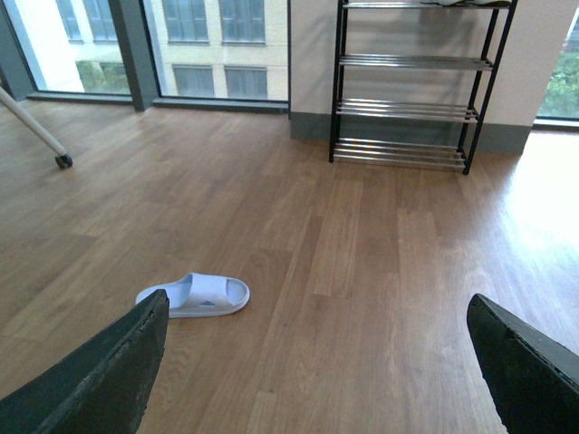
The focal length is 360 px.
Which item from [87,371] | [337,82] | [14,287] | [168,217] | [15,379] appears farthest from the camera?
[337,82]

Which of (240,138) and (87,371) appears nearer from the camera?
(87,371)

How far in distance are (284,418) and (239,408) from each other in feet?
0.25

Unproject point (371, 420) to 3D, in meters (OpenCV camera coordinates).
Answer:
(0.130, 0.326, 0.569)

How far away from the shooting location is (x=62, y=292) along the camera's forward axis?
812 mm

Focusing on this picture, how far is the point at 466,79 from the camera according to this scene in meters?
1.34

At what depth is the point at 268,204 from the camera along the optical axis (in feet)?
3.75

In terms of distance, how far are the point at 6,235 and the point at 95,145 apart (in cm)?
67.2

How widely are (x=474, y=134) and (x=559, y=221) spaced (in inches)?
17.27

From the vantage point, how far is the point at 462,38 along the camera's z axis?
49.83 inches

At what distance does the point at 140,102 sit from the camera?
6.599 feet

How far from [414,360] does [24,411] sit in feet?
2.31

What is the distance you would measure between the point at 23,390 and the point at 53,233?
113.2 cm

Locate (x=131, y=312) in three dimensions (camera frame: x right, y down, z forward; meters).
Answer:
(-0.038, 0.023, 0.085)

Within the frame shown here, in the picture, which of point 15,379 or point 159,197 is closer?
point 15,379

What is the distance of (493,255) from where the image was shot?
3.004 ft

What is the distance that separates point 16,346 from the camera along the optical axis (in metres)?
0.69

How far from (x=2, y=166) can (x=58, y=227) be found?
616 millimetres

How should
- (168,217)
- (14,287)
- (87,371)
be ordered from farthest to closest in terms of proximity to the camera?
(168,217)
(14,287)
(87,371)

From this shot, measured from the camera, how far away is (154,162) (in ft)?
4.63

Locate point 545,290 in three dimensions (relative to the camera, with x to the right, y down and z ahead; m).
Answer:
(0.577, 0.166, 0.805)

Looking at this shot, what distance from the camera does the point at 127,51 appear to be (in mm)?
1872
